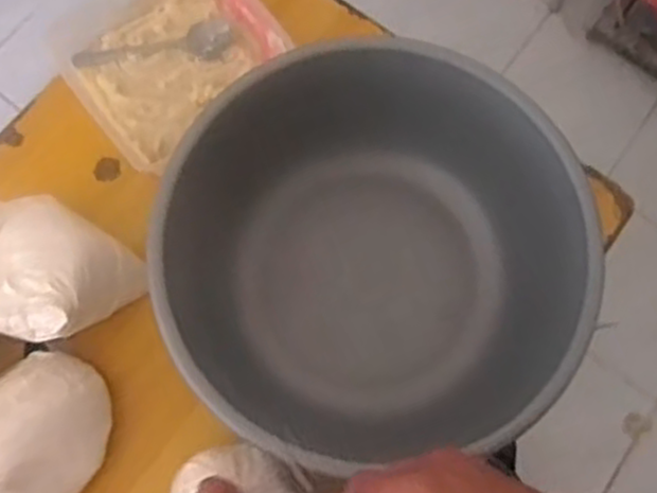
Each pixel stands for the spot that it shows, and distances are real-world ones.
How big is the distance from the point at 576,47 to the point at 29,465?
1410 mm

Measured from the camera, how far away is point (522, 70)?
1.735 metres

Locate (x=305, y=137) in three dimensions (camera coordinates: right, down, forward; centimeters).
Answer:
(-2.3, -11.4, 81.2)

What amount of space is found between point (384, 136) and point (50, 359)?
0.387 meters

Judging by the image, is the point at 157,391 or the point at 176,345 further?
the point at 157,391

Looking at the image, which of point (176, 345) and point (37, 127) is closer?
point (176, 345)

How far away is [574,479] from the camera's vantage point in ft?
4.953

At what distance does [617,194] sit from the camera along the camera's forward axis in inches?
33.40

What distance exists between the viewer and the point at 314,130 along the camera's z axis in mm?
812

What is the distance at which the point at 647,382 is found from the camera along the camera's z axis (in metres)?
1.572

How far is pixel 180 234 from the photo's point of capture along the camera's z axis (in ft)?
2.535

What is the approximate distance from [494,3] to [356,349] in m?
1.189

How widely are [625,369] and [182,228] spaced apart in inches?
43.62

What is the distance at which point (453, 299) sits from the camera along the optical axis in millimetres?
826

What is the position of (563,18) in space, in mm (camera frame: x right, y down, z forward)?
(513, -501, 1691)

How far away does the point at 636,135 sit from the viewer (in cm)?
165.0

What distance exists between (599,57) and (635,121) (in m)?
0.160

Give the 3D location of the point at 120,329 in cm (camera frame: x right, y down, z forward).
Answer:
(-20.5, 7.8, 80.2)

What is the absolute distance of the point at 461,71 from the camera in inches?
27.71

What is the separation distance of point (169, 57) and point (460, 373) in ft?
1.463
